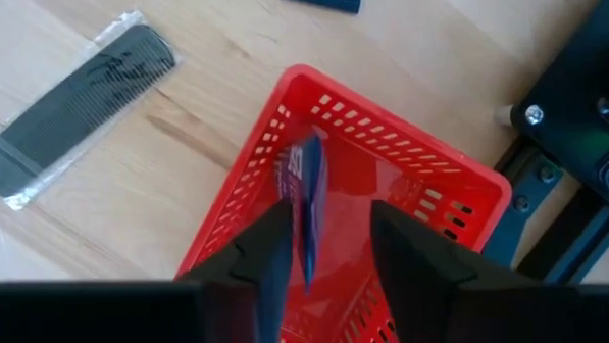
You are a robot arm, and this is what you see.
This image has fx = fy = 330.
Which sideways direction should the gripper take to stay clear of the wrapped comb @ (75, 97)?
right
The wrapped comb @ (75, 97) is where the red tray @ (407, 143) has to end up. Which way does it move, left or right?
left
